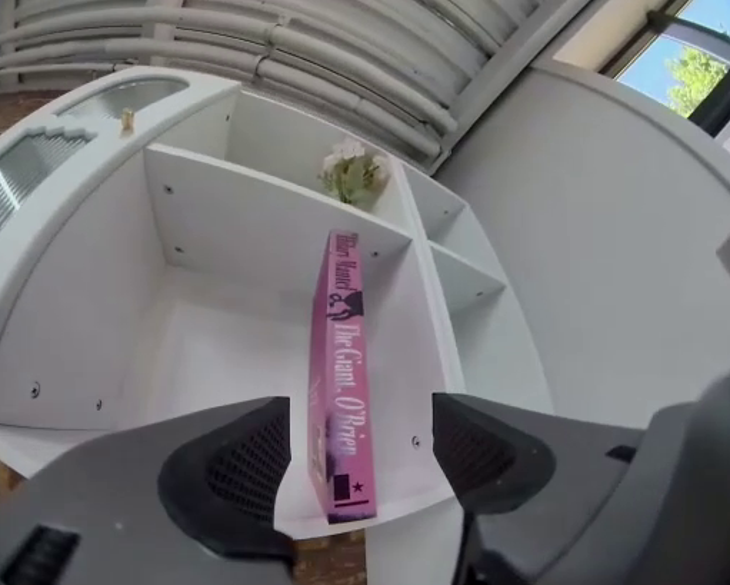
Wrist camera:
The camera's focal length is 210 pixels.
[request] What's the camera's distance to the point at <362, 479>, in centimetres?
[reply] Approximately 14.2 centimetres
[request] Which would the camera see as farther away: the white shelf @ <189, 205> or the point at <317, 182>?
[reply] The point at <317, 182>
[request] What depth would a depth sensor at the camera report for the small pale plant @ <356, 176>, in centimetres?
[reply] Approximately 48.2 centimetres
